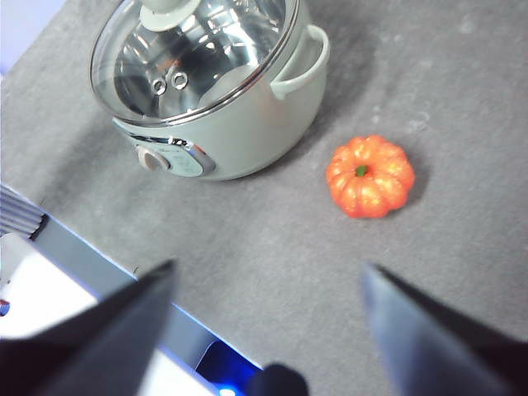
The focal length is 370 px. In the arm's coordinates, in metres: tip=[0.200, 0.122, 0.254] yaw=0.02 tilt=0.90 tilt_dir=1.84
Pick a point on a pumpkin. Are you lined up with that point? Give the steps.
Pumpkin: at (371, 177)
Going straight down, the gripper lands at: (346, 347)
Gap right in the image ≈ 0.042 m
Gap up in the image ≈ 0.139 m
Image right, in the arm's axes = (cos(yaw), sin(yaw)) = (cos(0.02), sin(0.02)) = (1.000, 0.020)
Image up, in the arm's axes = (-sin(yaw), cos(yaw)) = (-0.020, 1.000)
Move = gap right × image right + gap up × image up = 0.042 × (1.000, 0.020) + 0.139 × (-0.020, 1.000) = (0.039, 0.140) m
Goal = tip + move = (0.200, 0.122) + (0.039, 0.140) = (0.239, 0.262) m
Distance to move = √(0.039² + 0.140²) = 0.145 m
Lined up (within 0.02 m)? 0.145 ≥ 0.02, so no
